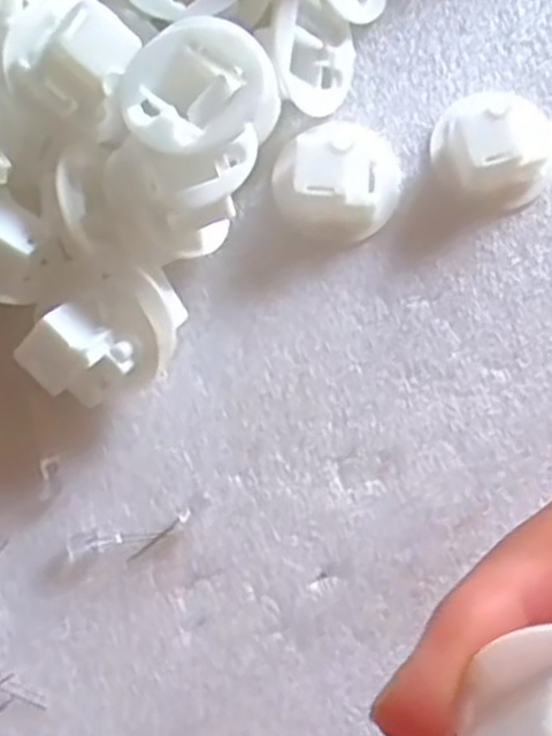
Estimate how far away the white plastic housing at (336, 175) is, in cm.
22.9
